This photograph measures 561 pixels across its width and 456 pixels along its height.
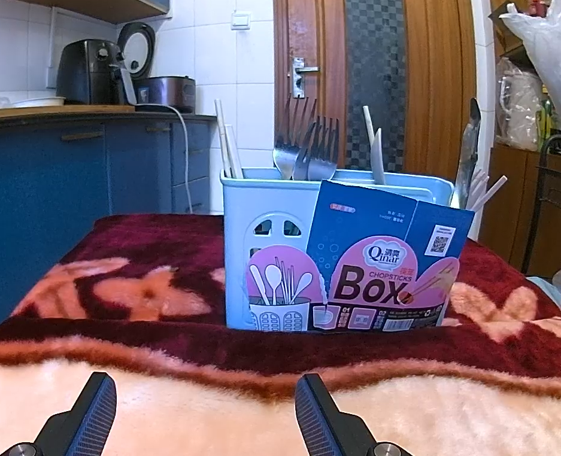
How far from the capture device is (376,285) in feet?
0.815

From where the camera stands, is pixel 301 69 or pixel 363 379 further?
pixel 301 69

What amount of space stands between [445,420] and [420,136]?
1.457 m

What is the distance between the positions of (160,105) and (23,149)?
71.6 centimetres

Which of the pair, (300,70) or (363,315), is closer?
(363,315)

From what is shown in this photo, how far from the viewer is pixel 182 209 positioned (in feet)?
4.532

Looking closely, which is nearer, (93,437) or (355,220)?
(93,437)

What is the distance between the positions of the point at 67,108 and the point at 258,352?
74.9 centimetres

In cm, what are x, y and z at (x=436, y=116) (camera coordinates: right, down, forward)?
(66.5, -47.7, 141.6)

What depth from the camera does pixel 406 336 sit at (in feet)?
0.857

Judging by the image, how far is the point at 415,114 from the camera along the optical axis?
1432mm

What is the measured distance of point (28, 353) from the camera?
0.193 m

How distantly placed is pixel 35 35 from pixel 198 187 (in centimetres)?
94.2

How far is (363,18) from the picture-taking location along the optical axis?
1358 millimetres

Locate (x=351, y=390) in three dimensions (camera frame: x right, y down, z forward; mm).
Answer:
(44, 91, 196)

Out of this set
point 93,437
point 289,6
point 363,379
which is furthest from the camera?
point 289,6

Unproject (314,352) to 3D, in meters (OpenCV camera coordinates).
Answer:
(0.024, 0.081, 0.234)

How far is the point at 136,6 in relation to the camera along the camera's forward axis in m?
1.309

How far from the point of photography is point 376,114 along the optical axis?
146.2cm

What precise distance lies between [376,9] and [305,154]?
1435mm

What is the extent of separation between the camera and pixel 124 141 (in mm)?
960

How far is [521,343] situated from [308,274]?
0.655ft

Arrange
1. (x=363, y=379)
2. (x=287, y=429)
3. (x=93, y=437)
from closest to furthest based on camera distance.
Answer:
(x=93, y=437) < (x=287, y=429) < (x=363, y=379)
